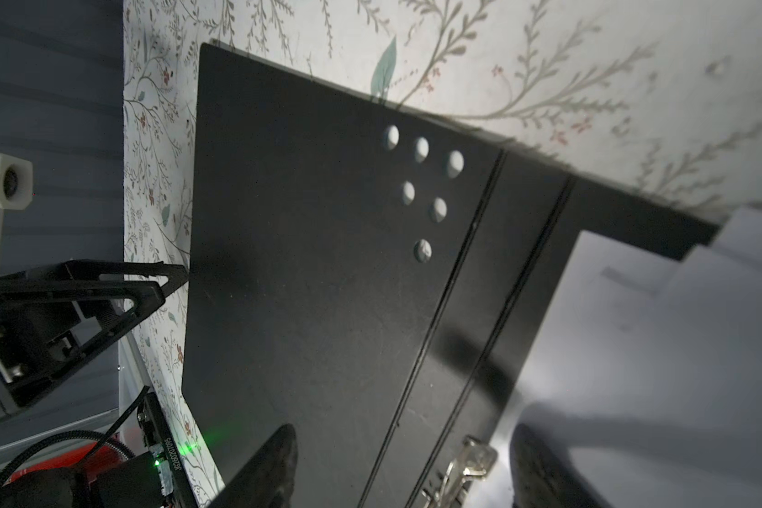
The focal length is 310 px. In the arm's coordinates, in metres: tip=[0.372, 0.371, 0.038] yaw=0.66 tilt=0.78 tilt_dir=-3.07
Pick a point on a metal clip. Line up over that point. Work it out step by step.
Metal clip: pixel (470, 467)
Going straight down, the gripper lands at: (443, 409)
Error right in the image ~ 0.011 m
Error up in the image ~ -0.015 m
Image right, in the arm's axes = (cos(yaw), sin(yaw)) = (cos(0.66), sin(0.66)) = (0.790, 0.613)
Image up, in the arm's axes = (-sin(yaw), cos(yaw)) = (-0.613, 0.790)
Move = error right * image right + error up * image up = 0.011 * (0.790, 0.613) + (-0.015) * (-0.613, 0.790) = (0.018, -0.005) m
New position = tip + move = (0.372, 0.371) + (0.018, -0.005) = (0.390, 0.366) m
Length of the move = sqrt(0.018**2 + (-0.005)**2) = 0.019 m
Lined up already (within 0.02 m)? 0.019 < 0.02, so yes
